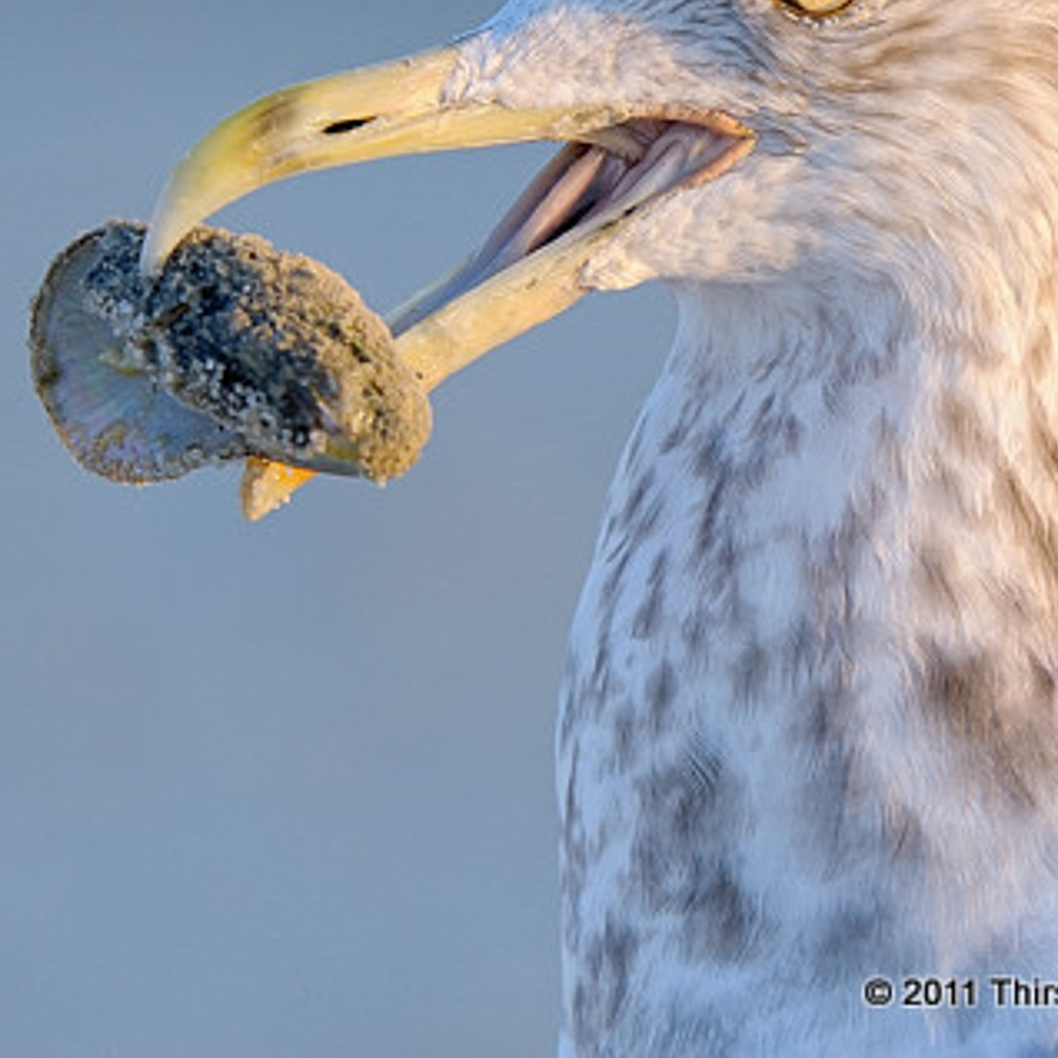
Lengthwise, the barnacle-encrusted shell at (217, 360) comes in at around 0.052 m.
